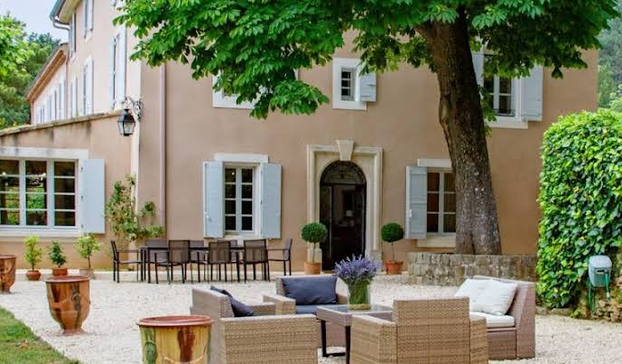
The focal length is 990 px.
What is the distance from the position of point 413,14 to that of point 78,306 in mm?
6100

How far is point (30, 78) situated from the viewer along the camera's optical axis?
4552 centimetres

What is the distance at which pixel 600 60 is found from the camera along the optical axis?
5235cm

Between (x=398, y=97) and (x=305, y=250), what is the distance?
3598 mm

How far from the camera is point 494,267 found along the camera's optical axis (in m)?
15.0

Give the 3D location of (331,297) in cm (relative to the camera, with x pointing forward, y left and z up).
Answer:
(972, -21, -112)

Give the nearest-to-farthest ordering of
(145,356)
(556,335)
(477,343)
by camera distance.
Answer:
1. (145,356)
2. (477,343)
3. (556,335)

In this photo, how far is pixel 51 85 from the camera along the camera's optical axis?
34.9 meters

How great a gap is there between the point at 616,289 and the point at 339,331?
4.30m

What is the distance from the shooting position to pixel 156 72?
1878 cm

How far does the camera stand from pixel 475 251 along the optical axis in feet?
51.8

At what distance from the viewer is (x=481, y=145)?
1588 centimetres

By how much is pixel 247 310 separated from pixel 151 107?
11073mm

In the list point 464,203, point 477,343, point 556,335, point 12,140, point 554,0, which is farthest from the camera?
point 12,140

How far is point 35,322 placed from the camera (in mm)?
11520

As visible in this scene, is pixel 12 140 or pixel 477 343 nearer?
pixel 477 343

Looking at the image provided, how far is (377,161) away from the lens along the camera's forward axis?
19.7 m

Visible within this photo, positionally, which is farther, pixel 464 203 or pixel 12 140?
pixel 12 140

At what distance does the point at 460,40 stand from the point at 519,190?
5.74 meters

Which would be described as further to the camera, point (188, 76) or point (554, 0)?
point (188, 76)

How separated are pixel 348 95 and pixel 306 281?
34.3 ft

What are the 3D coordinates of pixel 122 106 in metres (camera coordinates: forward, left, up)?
(19.59, 3.64, 1.48)

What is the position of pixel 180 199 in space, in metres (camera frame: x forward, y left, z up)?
(18.93, 2.44, -0.31)
